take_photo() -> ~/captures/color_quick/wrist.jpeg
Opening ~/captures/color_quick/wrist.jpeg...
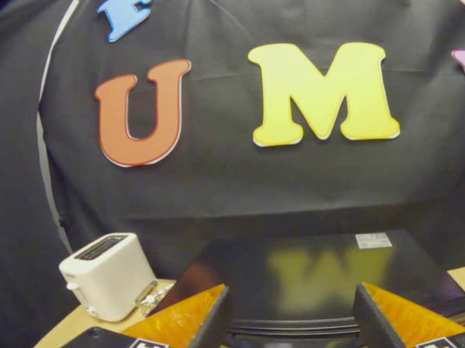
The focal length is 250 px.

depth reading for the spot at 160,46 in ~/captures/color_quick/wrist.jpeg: 60.9 cm
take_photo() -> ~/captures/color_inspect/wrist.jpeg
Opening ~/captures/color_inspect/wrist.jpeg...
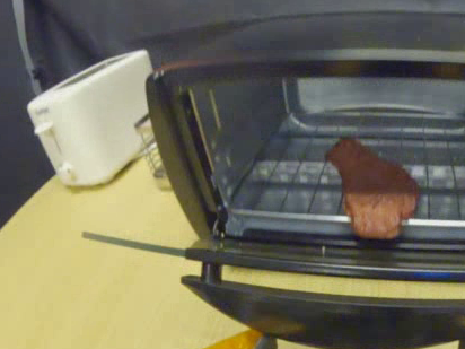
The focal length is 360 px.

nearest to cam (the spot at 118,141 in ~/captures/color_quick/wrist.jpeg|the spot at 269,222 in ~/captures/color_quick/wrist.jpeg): the spot at 269,222 in ~/captures/color_quick/wrist.jpeg
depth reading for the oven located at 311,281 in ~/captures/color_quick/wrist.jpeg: 23.2 cm
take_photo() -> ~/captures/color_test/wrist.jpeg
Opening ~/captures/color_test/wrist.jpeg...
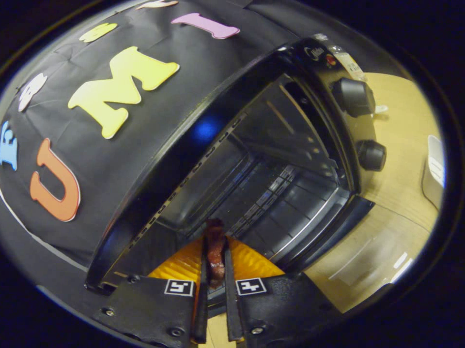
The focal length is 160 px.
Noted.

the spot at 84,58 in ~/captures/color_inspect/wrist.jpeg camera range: 70.9 cm
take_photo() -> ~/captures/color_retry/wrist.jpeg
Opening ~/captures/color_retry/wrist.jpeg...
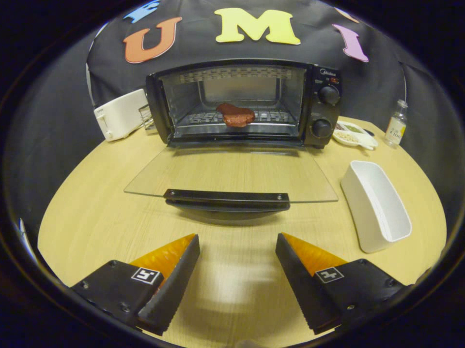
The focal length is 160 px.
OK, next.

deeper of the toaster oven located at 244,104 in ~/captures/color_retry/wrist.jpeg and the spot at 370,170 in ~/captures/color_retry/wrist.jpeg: the toaster oven located at 244,104 in ~/captures/color_retry/wrist.jpeg
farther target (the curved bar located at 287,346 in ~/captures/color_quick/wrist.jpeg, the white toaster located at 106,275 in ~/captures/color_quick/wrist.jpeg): the white toaster
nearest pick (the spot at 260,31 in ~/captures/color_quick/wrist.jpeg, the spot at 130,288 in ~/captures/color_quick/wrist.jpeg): the spot at 130,288 in ~/captures/color_quick/wrist.jpeg
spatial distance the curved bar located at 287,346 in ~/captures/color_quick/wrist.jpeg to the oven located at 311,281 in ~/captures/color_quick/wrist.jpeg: 9.8 cm
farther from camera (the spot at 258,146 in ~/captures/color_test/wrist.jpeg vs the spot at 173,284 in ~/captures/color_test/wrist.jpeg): the spot at 258,146 in ~/captures/color_test/wrist.jpeg
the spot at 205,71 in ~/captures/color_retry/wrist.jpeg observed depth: 21.2 cm
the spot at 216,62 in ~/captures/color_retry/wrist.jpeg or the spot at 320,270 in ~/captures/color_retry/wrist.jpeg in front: the spot at 320,270 in ~/captures/color_retry/wrist.jpeg
